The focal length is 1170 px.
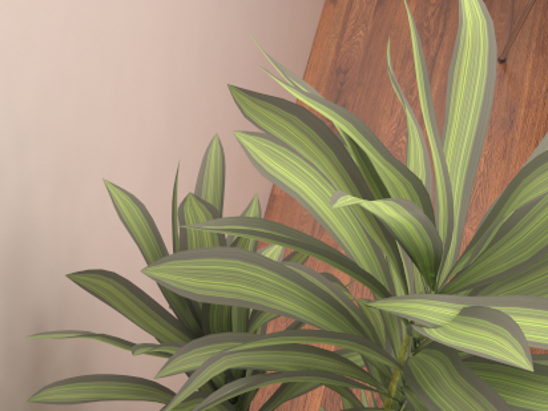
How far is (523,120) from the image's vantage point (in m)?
3.54

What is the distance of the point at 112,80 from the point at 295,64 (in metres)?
1.50

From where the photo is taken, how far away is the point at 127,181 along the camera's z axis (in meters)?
2.31

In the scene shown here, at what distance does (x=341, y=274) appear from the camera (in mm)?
3309

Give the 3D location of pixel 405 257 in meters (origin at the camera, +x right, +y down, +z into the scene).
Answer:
(0.16, 0.06, 1.43)

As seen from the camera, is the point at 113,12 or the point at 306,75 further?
the point at 306,75

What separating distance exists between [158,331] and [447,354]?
645mm

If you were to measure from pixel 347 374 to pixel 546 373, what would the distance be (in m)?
0.27

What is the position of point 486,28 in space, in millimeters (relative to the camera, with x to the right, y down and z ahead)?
(211, -174, 1205)

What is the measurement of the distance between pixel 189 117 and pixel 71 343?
28.3 inches

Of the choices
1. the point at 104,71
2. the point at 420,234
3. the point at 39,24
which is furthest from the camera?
the point at 104,71

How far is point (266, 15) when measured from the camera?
3.21 meters

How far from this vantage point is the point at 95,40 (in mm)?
2076

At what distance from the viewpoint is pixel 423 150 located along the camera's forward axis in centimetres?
138

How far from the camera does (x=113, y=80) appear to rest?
2182 millimetres

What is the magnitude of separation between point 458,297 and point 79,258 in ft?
3.54

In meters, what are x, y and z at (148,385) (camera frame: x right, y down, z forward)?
(-0.20, 0.28, 1.85)

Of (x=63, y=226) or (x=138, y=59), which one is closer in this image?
(x=63, y=226)

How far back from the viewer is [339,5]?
12.8 feet

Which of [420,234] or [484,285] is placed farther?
[484,285]

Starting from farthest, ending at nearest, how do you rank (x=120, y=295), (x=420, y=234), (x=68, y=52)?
1. (x=68, y=52)
2. (x=120, y=295)
3. (x=420, y=234)

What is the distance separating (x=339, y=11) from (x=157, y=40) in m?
1.58

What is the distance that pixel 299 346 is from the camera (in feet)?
4.55
